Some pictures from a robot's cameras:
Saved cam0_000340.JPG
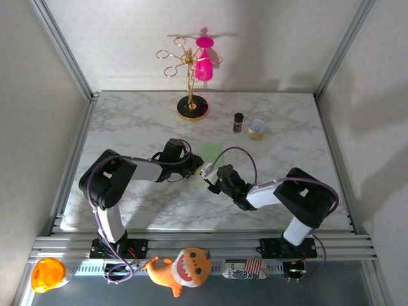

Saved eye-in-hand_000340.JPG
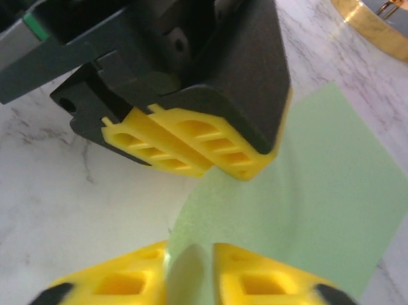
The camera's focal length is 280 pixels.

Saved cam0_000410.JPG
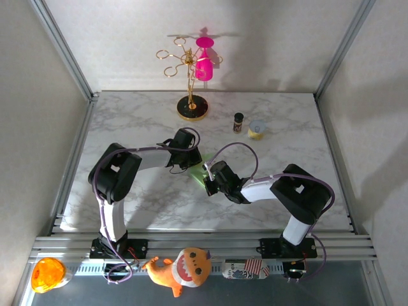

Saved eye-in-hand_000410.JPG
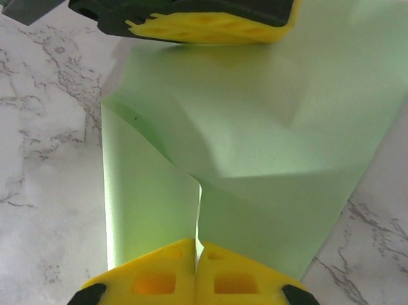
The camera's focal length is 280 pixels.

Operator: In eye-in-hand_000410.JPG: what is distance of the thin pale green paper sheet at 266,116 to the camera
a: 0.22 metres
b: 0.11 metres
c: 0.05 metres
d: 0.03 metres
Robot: b
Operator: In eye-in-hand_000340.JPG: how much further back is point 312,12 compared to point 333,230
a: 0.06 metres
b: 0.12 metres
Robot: b
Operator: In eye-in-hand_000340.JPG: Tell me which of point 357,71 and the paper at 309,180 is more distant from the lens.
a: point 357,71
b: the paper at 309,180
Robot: a
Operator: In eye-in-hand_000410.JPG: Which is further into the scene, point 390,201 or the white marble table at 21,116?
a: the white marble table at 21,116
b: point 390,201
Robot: a
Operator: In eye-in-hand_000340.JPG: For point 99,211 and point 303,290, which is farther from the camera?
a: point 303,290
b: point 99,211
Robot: b
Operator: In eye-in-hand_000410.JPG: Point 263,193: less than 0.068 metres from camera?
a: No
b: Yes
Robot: a
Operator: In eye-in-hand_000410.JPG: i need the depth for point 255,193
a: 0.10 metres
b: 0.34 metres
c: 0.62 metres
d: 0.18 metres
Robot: a
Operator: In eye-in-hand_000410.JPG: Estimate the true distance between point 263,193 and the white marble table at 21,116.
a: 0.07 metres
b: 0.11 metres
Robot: b
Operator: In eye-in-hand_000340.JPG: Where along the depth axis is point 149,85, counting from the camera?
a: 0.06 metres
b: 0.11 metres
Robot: a
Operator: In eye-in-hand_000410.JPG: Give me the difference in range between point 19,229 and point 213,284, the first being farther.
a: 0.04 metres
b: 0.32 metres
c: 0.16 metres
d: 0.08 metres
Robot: a
